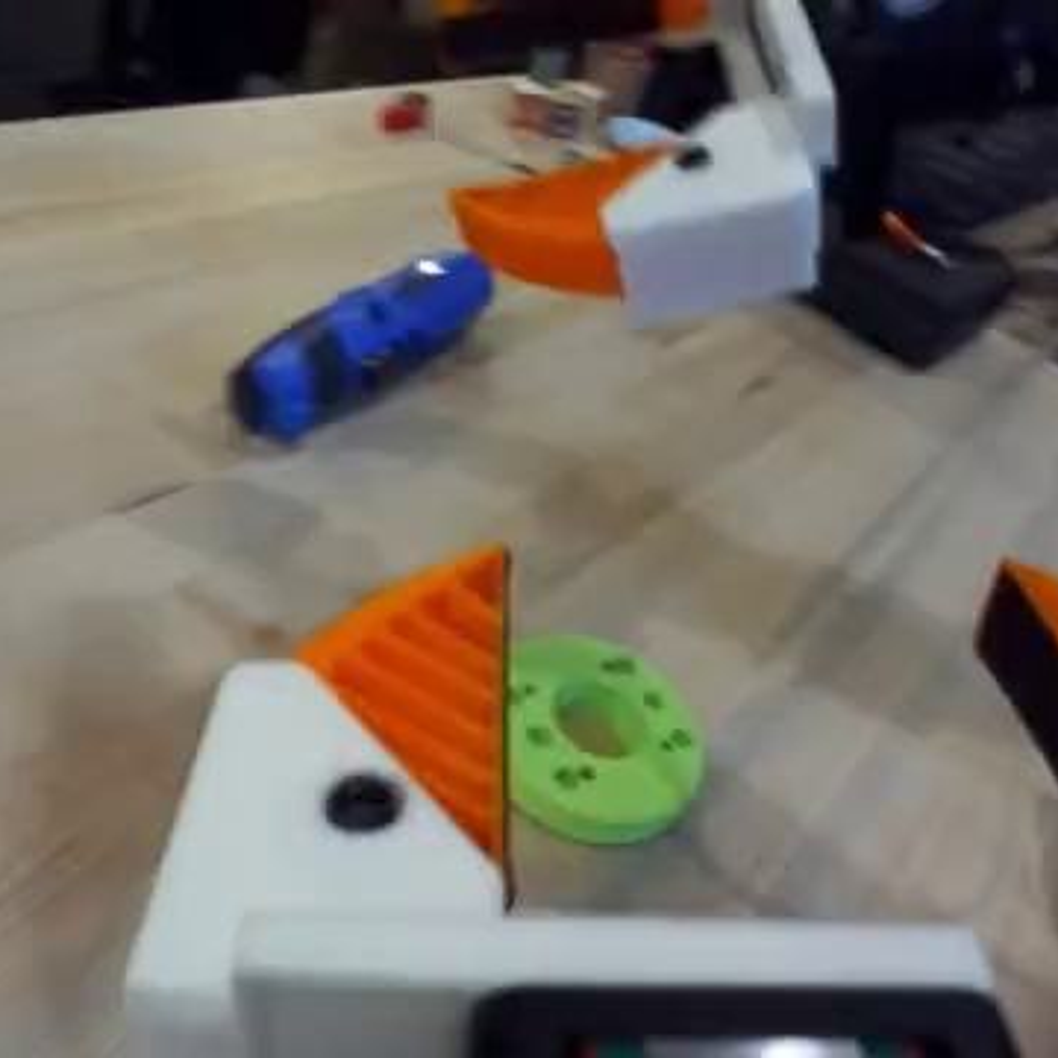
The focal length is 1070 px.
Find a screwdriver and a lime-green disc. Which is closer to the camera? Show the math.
Screwdriver: pixel (362, 336), depth ≈ 51.6 cm
Lime-green disc: pixel (589, 733), depth ≈ 41.2 cm
Depths: 41.2 < 51.6
Closer: lime-green disc
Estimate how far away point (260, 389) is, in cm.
47.9
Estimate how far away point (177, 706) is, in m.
0.37
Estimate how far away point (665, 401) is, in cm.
64.0
